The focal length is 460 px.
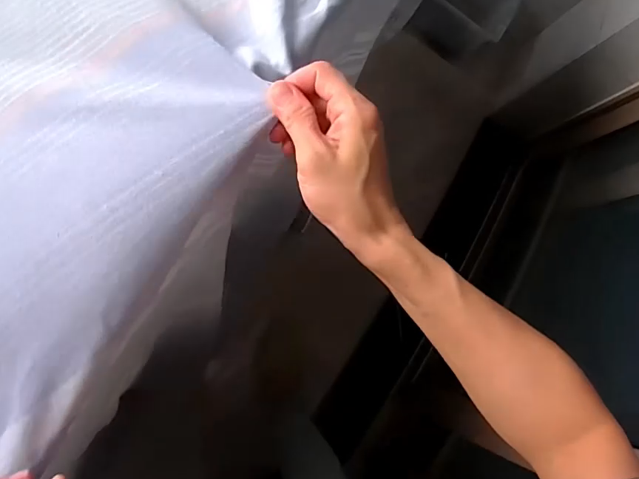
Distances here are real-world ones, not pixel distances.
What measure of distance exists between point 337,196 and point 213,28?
0.185 meters

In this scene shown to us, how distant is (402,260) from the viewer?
0.274m

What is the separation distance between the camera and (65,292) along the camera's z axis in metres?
0.258

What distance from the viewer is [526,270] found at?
1020mm

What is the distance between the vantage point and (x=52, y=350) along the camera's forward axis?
255mm

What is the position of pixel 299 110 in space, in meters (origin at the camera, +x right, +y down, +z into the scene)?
(-0.013, -0.081, 0.278)

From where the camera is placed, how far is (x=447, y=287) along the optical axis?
27.7 cm

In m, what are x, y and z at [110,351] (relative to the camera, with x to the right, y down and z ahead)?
(-0.139, 0.076, 0.276)

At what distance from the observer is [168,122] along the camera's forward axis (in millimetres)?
280

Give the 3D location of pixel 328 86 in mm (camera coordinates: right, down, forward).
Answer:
(5, -97, 277)

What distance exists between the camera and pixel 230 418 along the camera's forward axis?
114.4 centimetres

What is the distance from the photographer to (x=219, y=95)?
288 millimetres

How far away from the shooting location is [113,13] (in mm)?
288
